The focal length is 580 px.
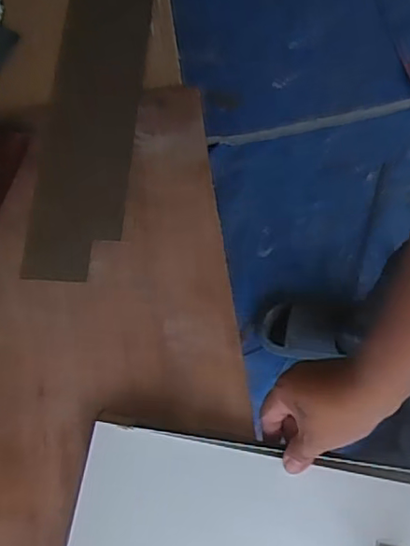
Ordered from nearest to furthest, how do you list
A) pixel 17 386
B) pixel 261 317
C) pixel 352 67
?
pixel 17 386, pixel 261 317, pixel 352 67

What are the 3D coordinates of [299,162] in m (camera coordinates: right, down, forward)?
(0.218, -0.256, 1.338)

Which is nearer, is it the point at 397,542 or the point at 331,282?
the point at 397,542

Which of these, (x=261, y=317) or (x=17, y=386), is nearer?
(x=17, y=386)

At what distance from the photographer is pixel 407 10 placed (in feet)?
4.742

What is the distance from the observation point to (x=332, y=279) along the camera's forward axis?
1.258 metres

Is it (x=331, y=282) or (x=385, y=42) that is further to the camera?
(x=385, y=42)

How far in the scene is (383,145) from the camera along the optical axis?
4.368ft

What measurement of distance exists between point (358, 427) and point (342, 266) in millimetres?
809

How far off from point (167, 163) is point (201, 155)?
3.9 centimetres

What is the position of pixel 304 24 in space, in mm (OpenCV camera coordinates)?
(249, -620, 1425)

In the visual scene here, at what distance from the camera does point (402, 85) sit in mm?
1391

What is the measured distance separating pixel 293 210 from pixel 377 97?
13.99 inches

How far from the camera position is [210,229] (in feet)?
2.065

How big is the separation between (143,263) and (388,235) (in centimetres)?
81.5

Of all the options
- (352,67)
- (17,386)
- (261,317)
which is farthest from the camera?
(352,67)

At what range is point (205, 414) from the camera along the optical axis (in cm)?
57.2

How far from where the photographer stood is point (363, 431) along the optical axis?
19.06 inches

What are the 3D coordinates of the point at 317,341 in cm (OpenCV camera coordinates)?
(22.3, 13.5, 117.8)

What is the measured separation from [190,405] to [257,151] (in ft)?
2.926

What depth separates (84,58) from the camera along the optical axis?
0.705 m

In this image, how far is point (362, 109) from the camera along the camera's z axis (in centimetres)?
137.2

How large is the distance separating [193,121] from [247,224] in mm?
645
